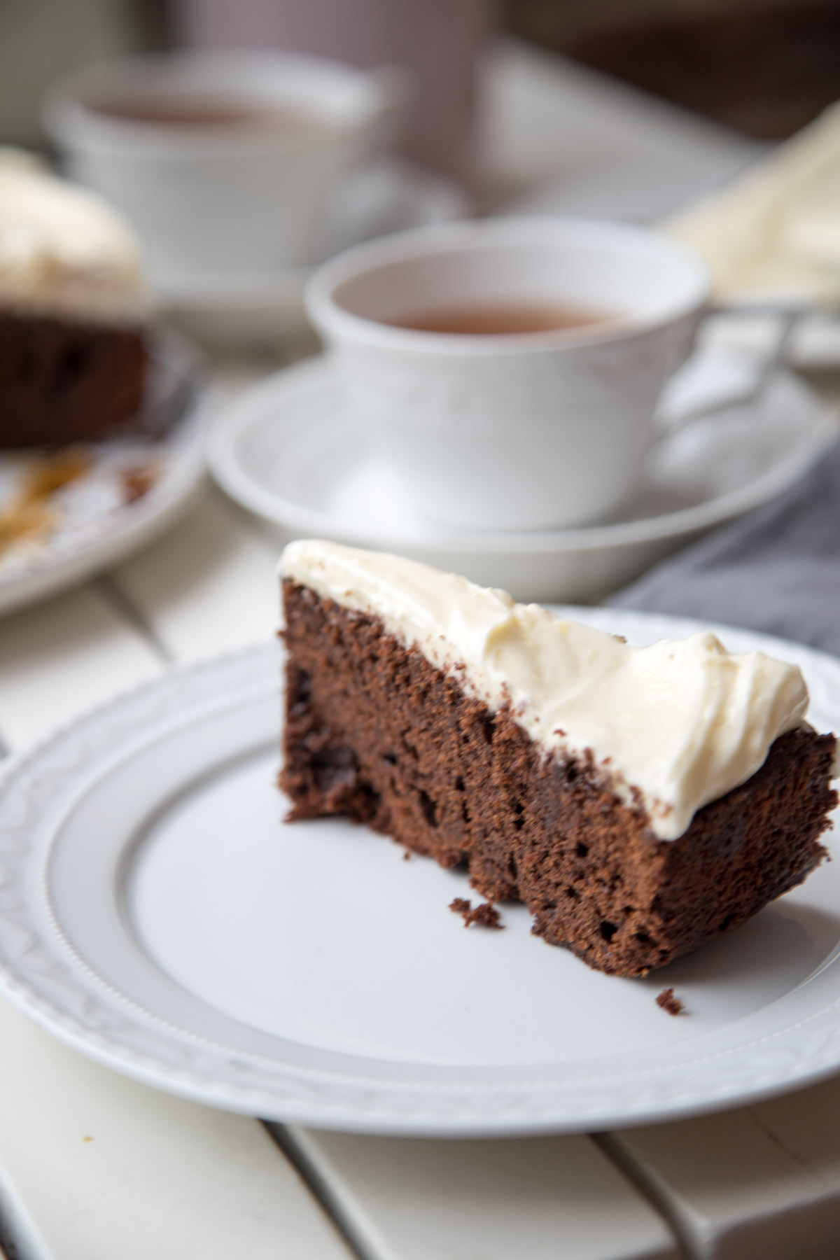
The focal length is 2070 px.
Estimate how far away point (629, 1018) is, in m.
0.345
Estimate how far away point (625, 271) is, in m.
0.488
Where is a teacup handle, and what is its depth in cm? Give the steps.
Pixel: (762, 365)
Endpoints: (669, 435), (796, 300)
Size in pixels = sqrt((796 - 669)^2 + (435 - 300)^2) = 185 px
Actual size ≈ 4.4 cm
Depth = focal length * actual size / size in pixels = 2070 * 4.4 / 185 = 49.2 cm
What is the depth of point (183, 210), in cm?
59.2
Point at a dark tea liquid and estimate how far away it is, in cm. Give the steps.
Pixel: (208, 113)
Endpoints: (89, 105), (324, 122)
Size in pixels = sqrt((324 - 89)^2 + (122 - 105)^2) = 236 px
Actual size ≈ 7.2 cm
Depth = focal length * actual size / size in pixels = 2070 * 7.2 / 236 = 63.2 cm
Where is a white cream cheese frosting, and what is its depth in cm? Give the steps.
Pixel: (578, 680)
Endpoints: (283, 556), (764, 756)
Size in pixels = sqrt((764 - 283)^2 + (756 - 556)^2) = 521 px
Actual size ≈ 8.9 cm
Depth = focal length * actual size / size in pixels = 2070 * 8.9 / 521 = 35.4 cm
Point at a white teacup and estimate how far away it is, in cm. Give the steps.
Pixel: (510, 384)
Endpoints: (332, 354), (677, 365)
Size in pixels = sqrt((677 - 332)^2 + (365 - 354)^2) = 345 px
Actual size ≈ 7.7 cm
Depth = focal length * actual size / size in pixels = 2070 * 7.7 / 345 = 46.2 cm
